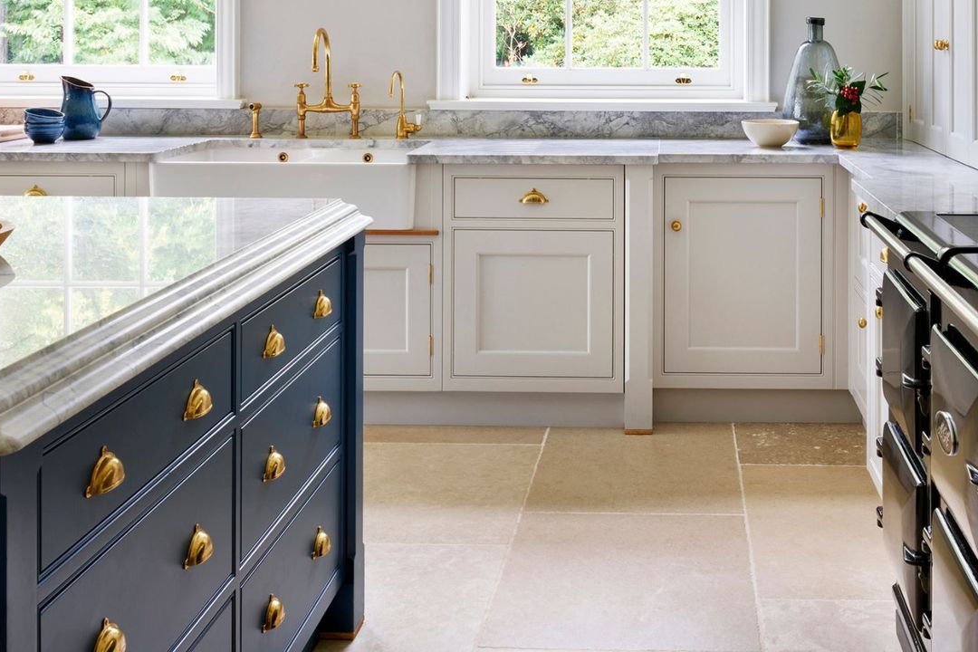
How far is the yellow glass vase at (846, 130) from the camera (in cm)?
412.9
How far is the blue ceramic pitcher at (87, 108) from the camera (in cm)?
448.0
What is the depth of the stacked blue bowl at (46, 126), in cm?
435.5
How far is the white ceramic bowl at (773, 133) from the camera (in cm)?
414.8
